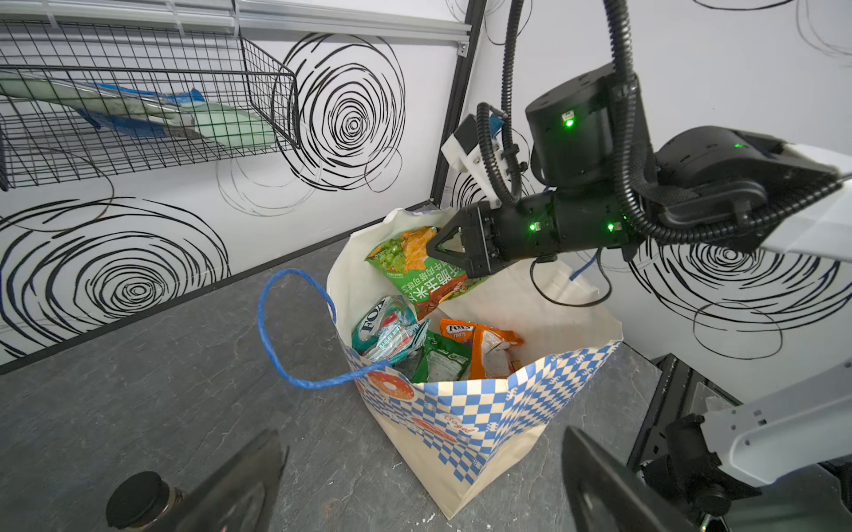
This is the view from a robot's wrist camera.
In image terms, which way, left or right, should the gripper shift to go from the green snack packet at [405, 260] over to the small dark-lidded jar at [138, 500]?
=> left
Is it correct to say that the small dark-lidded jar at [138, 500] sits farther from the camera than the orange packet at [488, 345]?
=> no
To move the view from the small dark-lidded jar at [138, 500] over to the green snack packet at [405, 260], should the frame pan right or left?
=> right
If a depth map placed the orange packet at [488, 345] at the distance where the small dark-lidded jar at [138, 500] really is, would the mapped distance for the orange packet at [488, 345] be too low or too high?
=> too low
